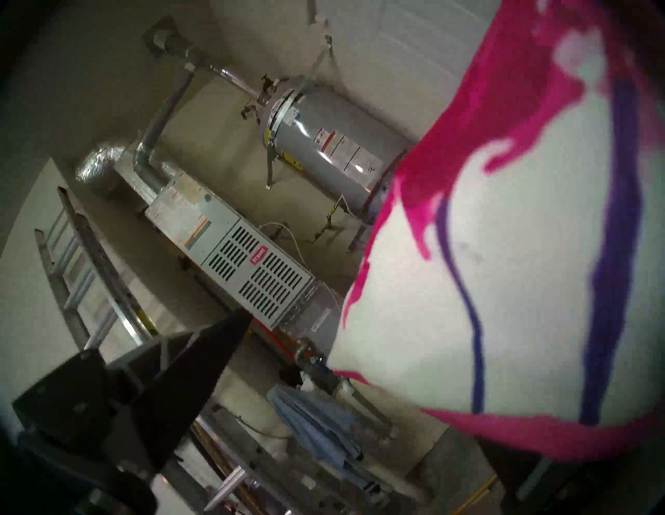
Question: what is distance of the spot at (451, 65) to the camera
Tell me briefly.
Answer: Somewhere near 1.07 m.

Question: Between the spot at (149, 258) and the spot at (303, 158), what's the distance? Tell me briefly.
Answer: I'd say 1.21 m.

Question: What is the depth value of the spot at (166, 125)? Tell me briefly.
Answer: Around 2.12 m.

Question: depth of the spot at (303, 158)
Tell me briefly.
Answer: About 1.63 m.

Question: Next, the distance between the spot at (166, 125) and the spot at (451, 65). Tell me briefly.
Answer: Roughly 2.37 m.

